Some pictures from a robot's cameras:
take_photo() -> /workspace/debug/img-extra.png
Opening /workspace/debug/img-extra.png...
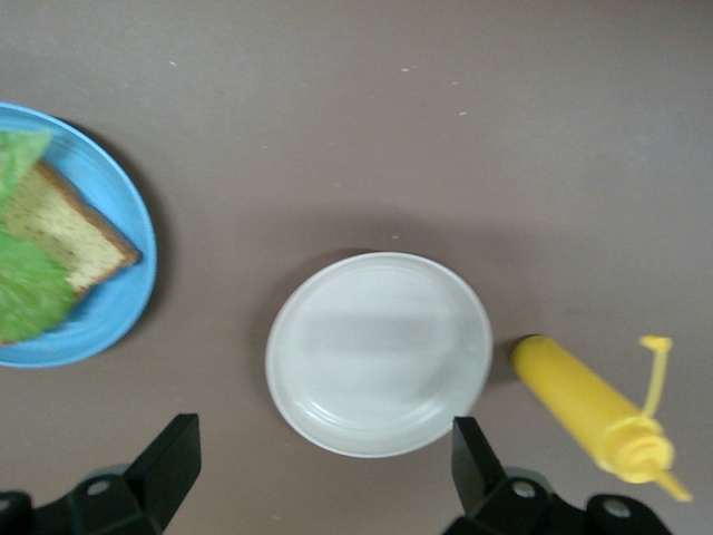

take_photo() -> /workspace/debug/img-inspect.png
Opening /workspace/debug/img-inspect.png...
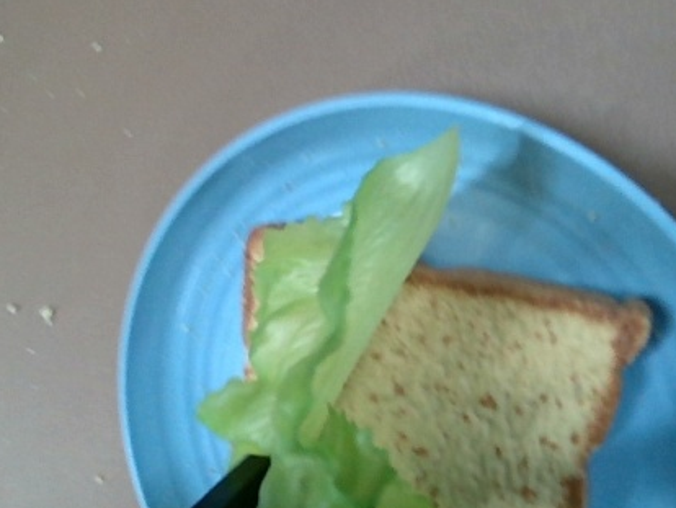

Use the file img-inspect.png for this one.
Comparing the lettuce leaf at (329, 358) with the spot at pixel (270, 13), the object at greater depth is the spot at pixel (270, 13).
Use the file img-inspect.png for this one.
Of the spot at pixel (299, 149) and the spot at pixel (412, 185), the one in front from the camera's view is the spot at pixel (412, 185).
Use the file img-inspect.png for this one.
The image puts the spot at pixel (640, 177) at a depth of 16.9cm.
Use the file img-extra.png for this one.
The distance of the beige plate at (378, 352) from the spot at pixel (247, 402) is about 13.0cm.
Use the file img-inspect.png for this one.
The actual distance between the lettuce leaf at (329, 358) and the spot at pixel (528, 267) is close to 6.7cm.
